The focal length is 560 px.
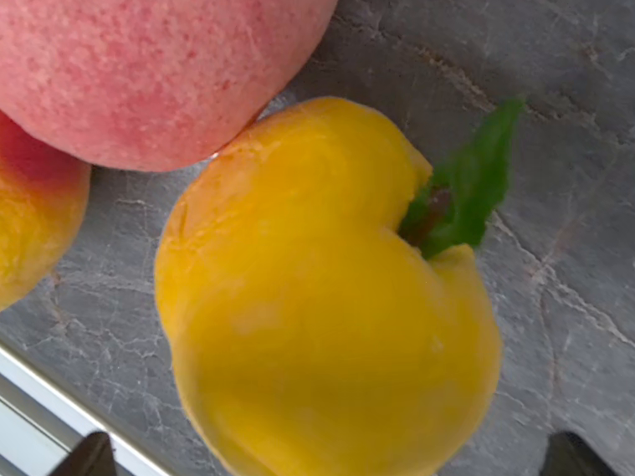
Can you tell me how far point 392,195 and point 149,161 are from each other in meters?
0.052

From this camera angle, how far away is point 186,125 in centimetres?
11.2

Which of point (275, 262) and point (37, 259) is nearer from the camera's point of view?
point (275, 262)

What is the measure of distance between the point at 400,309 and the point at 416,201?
2.6 cm

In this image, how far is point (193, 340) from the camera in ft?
0.365

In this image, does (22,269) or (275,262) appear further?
(22,269)

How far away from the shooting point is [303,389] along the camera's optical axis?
4.15 inches

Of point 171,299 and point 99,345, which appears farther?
point 99,345

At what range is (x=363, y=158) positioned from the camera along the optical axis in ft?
0.378

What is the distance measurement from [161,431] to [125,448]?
0.66 inches

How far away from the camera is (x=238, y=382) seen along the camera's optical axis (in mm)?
107

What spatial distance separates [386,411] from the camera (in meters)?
0.107

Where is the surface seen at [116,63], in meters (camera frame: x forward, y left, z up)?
(0.100, 0.037, 0.030)

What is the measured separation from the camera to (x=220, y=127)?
0.383 ft

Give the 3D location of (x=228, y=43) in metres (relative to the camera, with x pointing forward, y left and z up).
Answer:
(0.103, 0.017, 0.034)

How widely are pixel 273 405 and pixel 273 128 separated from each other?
5.1cm

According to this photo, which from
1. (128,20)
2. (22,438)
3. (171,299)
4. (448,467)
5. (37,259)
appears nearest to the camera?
(128,20)

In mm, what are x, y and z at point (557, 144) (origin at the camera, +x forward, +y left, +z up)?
(149, -64, 24)

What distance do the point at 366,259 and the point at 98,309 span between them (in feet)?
0.398

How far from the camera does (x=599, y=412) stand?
0.174 meters

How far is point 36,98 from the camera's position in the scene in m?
0.104

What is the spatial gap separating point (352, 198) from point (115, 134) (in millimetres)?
49

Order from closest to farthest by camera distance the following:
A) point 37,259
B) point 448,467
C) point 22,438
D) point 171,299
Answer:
1. point 171,299
2. point 37,259
3. point 448,467
4. point 22,438
